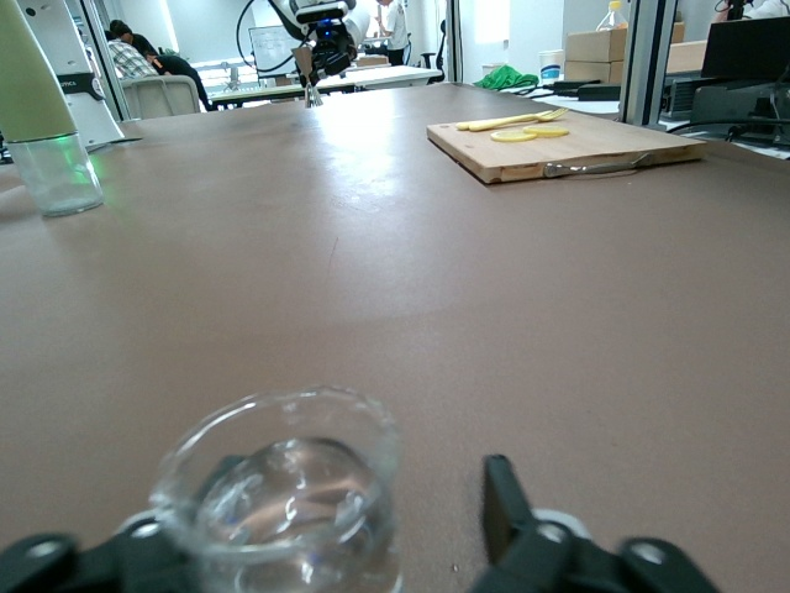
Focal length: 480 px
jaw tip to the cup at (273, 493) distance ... 36 millimeters
